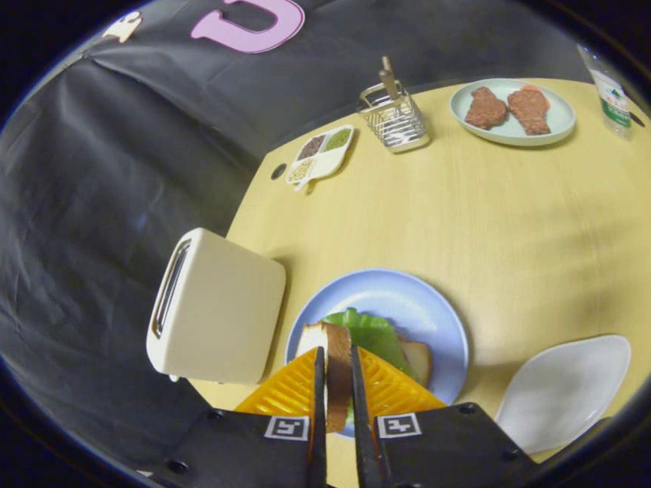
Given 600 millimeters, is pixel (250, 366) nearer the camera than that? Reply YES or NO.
YES

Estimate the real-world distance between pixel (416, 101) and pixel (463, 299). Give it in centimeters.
That's roughly 46.0 centimeters.

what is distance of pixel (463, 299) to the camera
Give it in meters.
Depth: 0.202 meters.

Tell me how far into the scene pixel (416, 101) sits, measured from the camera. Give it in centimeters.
The camera is 40.9 centimeters from pixel (416, 101).

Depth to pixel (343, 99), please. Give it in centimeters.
Approximately 56.5 centimeters.

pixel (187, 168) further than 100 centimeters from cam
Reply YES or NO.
NO

